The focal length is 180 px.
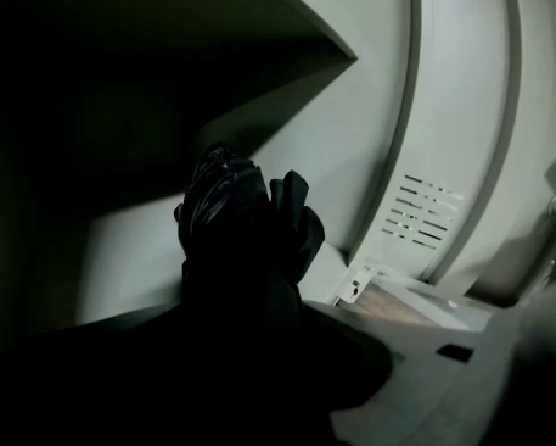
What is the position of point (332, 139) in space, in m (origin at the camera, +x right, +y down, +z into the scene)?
(0.058, -0.084, 0.178)

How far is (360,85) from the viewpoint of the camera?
0.465 ft

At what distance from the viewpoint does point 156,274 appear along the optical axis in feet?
0.433

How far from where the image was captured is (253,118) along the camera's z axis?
22.7cm

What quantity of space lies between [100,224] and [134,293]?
124mm

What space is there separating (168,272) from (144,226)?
3.28 inches

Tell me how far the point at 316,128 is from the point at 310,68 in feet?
0.215

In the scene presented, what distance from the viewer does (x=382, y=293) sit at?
113.7cm

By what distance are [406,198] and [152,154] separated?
43.6 cm

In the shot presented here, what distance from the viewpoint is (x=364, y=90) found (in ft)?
0.466

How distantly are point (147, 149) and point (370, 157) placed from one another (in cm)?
39.6

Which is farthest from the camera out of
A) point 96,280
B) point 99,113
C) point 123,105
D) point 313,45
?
point 123,105

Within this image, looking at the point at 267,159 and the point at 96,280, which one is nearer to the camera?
the point at 96,280

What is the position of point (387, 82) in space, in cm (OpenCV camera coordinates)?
(10.1, -11.8, 12.8)

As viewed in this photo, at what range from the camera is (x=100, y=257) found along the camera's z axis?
124mm

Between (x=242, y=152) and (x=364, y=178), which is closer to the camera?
(x=364, y=178)

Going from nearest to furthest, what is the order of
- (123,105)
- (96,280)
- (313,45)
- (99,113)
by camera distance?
(96,280) < (313,45) < (99,113) < (123,105)

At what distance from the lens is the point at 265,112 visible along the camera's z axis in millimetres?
212

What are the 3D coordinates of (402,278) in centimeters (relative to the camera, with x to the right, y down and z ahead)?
(13.5, 6.0, 18.5)

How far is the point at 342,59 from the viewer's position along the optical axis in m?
0.139

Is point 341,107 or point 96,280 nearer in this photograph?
point 96,280

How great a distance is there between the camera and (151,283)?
0.124 m

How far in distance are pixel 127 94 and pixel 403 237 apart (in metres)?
0.480
